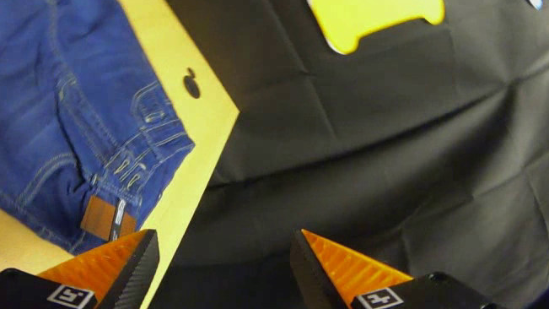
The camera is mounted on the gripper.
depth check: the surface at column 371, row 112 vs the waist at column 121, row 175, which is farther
The surface at column 371, row 112.
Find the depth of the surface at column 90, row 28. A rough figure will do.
26 centimeters.
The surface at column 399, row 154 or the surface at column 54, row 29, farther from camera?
The surface at column 399, row 154.
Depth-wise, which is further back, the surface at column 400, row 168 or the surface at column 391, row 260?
The surface at column 400, row 168.
